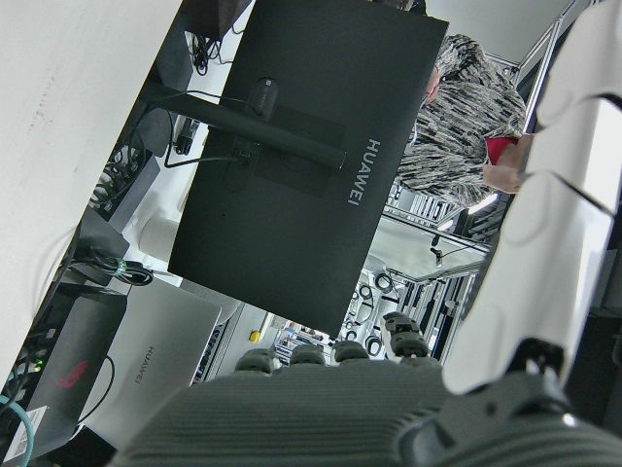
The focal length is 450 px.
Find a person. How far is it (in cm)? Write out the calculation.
Location: (466, 108)
Edges: (450, 202), (497, 68)
Size in pixels = √((497 - 450)² + (202 - 68)²) = 142 px
True size ≈ 43.5 cm
Depth = focal length × true size / size in pixels = 450 × 43.5 / 142 = 137.9 cm
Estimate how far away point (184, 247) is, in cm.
76.7
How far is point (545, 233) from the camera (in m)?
0.086
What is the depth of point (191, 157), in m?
0.940
